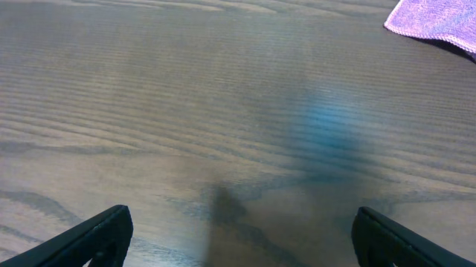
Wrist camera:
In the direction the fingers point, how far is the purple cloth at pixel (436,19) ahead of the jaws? About 19.6 cm.
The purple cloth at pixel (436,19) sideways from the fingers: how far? It's 19.8 cm right.
